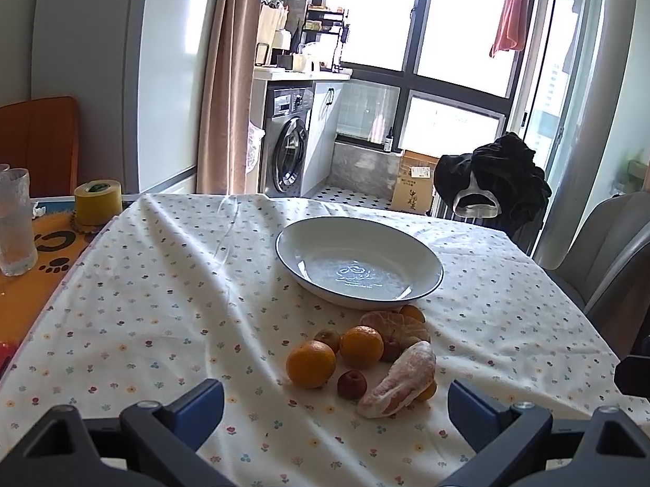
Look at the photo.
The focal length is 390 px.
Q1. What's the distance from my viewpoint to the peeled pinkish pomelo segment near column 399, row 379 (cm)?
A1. About 31.0 cm.

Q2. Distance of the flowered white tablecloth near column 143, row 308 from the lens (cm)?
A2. About 37.3 cm from the camera.

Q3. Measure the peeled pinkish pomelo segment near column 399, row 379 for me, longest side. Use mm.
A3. Around 79 mm, longest side.

